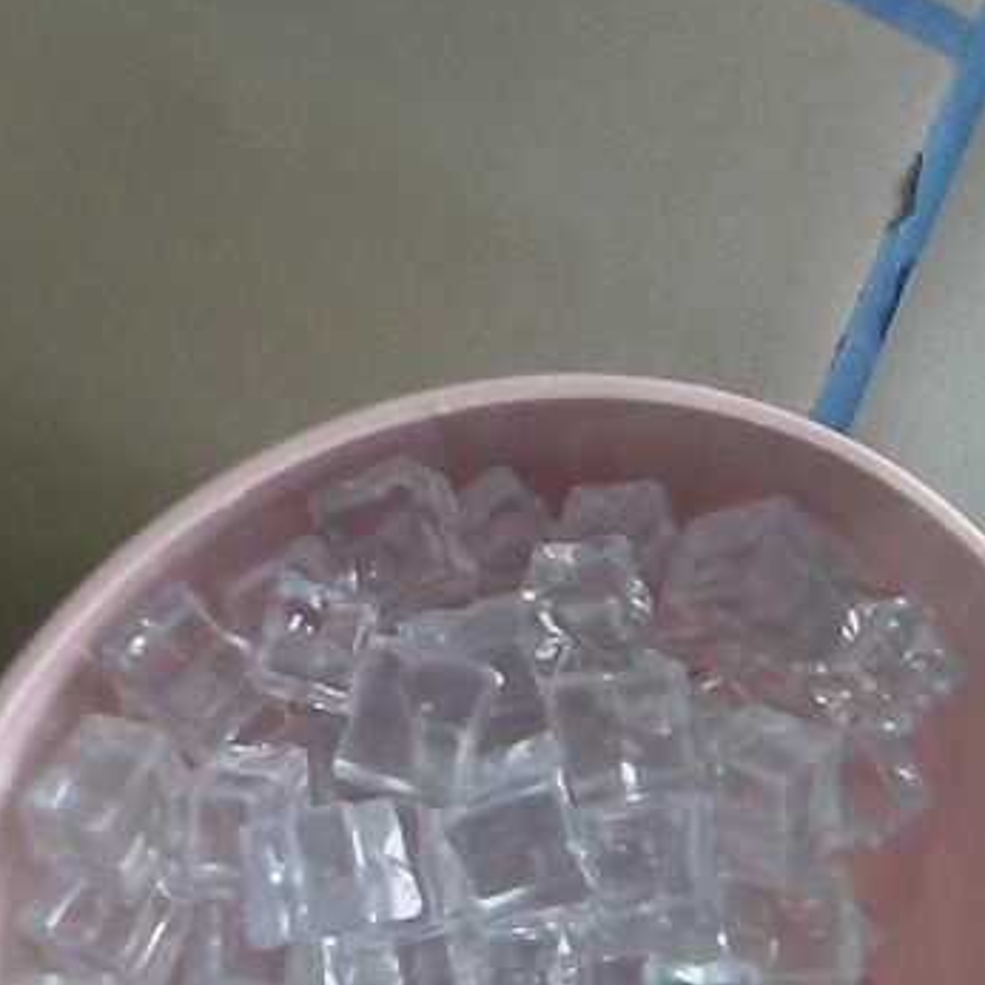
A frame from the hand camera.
- Would cropping away the right half of the photo leave the ice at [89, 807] in it?
- Yes
- Does dragging the ice leftward take it away from the middle of the image?
- Yes
